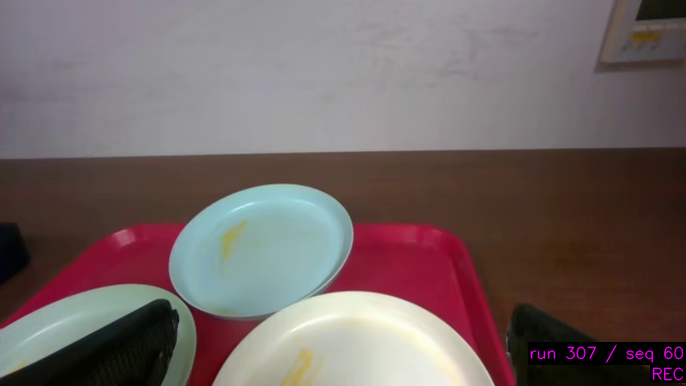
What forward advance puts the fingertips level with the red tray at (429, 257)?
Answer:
23.4 centimetres.
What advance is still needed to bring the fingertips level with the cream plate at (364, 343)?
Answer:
12.7 centimetres.
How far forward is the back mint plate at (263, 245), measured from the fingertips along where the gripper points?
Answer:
25.2 centimetres.
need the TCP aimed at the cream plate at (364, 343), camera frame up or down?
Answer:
Down.
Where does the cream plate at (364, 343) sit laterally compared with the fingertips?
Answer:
Right by 1.9 centimetres.
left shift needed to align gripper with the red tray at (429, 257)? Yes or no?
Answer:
No.
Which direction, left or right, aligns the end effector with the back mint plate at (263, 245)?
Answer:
Left.
